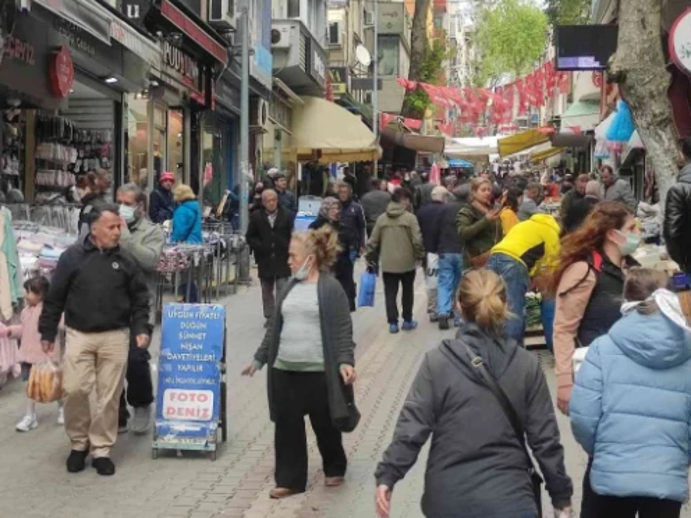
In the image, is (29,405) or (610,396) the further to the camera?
(29,405)

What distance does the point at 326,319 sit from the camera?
7.21m

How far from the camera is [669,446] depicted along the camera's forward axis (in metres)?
4.65

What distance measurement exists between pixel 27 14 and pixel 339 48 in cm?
3034

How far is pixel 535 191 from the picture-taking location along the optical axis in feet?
52.3

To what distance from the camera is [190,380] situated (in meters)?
8.23

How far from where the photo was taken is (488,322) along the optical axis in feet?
15.0

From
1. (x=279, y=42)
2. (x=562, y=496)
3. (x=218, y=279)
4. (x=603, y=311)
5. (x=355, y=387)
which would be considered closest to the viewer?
(x=562, y=496)

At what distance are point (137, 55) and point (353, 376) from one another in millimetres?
10222

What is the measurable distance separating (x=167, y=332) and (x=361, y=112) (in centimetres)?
3739

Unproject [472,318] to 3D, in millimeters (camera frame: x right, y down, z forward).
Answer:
(470, 219, 4598)

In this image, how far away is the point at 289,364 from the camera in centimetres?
727

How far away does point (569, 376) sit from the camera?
5841mm

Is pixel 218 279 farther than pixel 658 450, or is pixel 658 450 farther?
pixel 218 279

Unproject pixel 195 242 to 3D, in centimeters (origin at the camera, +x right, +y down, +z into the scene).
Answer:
(-189, -20, 1573)

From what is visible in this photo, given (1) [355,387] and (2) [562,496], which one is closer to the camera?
(2) [562,496]

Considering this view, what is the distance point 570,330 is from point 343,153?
1103 inches

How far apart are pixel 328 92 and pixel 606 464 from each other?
3463cm

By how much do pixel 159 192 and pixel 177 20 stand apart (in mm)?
3750

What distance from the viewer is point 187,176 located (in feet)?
82.2

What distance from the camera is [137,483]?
7631mm

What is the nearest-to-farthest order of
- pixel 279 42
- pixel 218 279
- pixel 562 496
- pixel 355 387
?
pixel 562 496
pixel 355 387
pixel 218 279
pixel 279 42

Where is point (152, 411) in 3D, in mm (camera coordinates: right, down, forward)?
(-1480, 1170, 9532)
